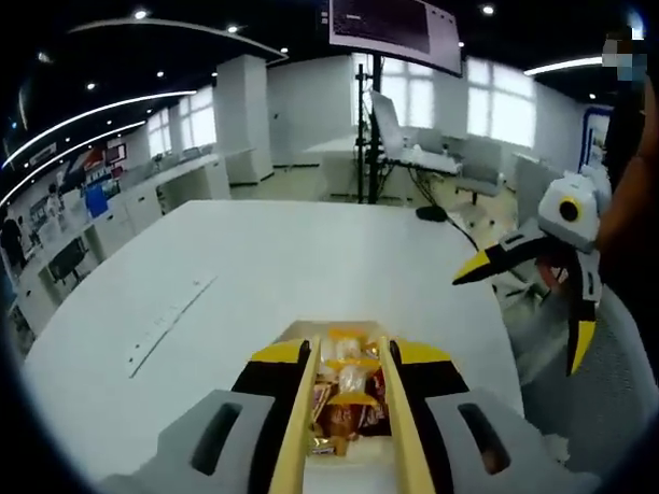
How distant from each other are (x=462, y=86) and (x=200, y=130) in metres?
5.662

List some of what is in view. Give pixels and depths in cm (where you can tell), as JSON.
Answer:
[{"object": "power strip", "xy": [168, 323], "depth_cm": 33.6}, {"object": "snacks", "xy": [349, 404], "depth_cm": 20.9}, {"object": "tray", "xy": [346, 326], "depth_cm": 30.0}, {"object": "monitor stand", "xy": [374, 129]}]

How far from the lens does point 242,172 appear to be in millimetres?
3889

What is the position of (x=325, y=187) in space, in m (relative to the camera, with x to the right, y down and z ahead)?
(-0.050, -0.717, 2.701)

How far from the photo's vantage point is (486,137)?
10.599 ft

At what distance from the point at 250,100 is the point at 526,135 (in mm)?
5385

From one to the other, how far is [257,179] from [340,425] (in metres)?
4.281

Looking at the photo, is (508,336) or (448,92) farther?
(448,92)

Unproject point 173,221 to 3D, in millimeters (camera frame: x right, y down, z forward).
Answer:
(-648, -104, 779)

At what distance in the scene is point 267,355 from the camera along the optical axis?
0.089m

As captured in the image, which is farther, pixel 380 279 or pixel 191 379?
pixel 380 279

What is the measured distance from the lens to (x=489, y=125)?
10.139 ft

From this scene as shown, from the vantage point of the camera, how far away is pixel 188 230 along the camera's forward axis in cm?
68.2

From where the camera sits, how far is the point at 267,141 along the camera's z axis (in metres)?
4.026

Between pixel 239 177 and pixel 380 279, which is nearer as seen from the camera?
pixel 380 279

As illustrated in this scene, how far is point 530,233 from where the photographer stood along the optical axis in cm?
18.4

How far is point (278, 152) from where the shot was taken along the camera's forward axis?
452.6 cm

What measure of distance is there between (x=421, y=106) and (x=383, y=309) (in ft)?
14.343
